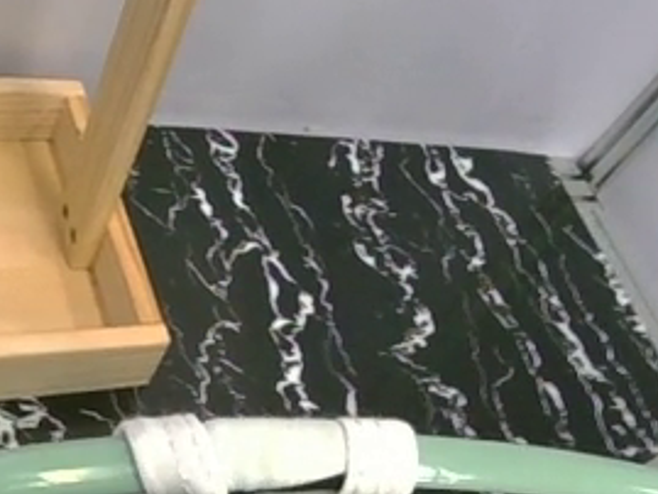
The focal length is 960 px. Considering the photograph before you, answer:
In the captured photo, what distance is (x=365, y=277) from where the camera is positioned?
2.633ft

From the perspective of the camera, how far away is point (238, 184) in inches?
31.81

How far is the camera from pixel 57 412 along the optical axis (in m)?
0.59

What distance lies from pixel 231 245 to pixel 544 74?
0.38 metres

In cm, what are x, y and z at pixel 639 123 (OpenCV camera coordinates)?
(31.6, -12.2, 104.3)

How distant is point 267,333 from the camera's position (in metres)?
0.71

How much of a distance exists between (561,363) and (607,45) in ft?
1.03

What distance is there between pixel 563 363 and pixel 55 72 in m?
0.48

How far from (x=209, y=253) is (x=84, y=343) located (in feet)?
0.62

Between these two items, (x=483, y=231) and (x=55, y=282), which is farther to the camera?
(x=483, y=231)

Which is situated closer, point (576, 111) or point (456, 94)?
point (456, 94)

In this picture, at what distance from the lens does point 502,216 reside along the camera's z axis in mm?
941

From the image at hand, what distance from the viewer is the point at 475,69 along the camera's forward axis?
915mm

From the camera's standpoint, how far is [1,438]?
0.56m

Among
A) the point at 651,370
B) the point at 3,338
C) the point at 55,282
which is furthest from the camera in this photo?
the point at 651,370

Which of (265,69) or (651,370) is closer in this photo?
(265,69)

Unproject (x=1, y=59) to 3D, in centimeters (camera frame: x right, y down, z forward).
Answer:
(-24.0, -13.6, 70.2)

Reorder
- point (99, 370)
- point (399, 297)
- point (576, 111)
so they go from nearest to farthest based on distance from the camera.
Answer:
point (99, 370), point (399, 297), point (576, 111)

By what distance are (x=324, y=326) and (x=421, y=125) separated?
0.938 feet

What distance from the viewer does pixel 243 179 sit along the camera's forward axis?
81.5cm

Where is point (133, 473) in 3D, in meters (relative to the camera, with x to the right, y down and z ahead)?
(-0.027, 0.031, 0.125)

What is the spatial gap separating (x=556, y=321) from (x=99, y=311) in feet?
1.40

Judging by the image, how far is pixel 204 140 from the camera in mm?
826
